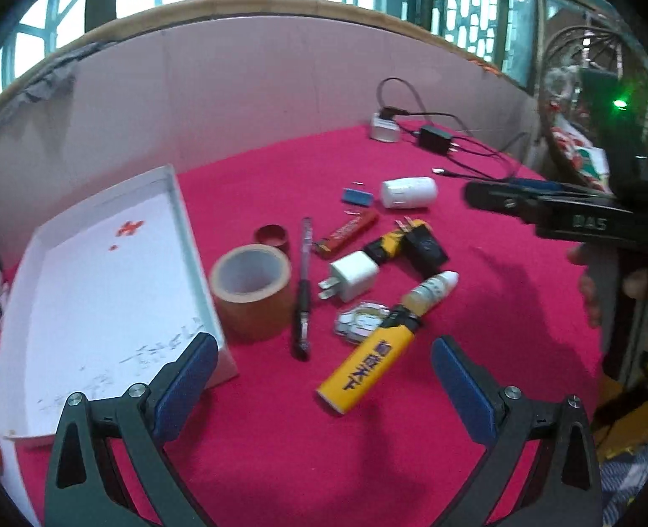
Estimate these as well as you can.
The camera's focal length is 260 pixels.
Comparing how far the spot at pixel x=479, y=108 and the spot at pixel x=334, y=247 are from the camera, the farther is the spot at pixel x=479, y=108.
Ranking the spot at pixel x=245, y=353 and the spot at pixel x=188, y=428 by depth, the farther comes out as the spot at pixel x=245, y=353.
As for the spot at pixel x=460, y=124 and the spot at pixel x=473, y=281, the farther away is the spot at pixel x=460, y=124.
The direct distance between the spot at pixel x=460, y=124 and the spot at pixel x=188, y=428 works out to 1111 mm.
